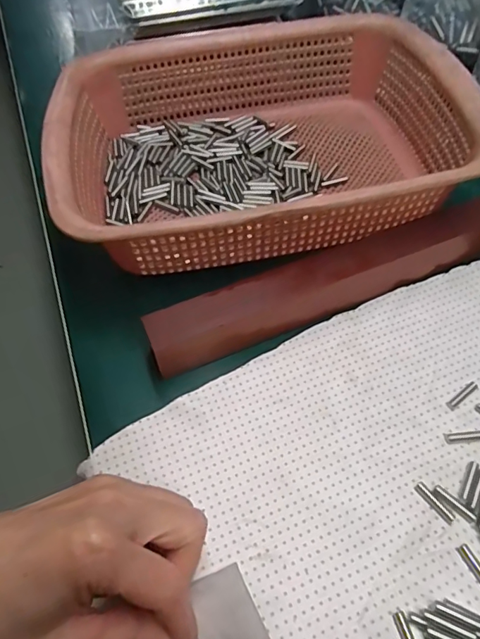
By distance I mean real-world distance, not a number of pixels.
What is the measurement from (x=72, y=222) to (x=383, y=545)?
24.3 cm

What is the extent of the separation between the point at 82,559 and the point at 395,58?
0.417 meters

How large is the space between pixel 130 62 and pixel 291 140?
15.3cm

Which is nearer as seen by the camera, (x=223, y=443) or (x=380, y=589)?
(x=380, y=589)

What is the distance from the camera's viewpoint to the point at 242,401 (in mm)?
292

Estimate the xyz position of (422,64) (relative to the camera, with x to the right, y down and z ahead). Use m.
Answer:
(0.142, -0.199, 0.362)

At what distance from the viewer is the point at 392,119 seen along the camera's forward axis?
1.355 ft

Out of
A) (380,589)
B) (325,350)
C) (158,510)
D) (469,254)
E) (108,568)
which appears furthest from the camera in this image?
(469,254)

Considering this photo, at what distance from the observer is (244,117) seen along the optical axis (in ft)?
1.434

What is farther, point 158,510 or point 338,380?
point 338,380

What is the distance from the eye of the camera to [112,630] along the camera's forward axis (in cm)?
20.7

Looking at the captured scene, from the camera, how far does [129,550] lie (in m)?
0.192

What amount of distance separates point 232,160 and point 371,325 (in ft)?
0.618

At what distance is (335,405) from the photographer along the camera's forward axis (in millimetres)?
293

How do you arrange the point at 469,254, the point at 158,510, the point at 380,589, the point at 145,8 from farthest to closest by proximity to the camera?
the point at 145,8, the point at 469,254, the point at 380,589, the point at 158,510

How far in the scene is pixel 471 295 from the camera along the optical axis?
335mm

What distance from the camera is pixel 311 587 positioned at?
238 millimetres

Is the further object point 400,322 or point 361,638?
point 400,322

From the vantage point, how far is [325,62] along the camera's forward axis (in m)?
0.419

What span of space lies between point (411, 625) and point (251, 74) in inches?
16.28

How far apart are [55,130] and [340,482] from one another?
0.293 m

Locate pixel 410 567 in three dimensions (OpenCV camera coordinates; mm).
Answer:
(84, 122, 242)

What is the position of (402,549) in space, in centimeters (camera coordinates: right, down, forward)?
(8.2, 11.5, 24.7)
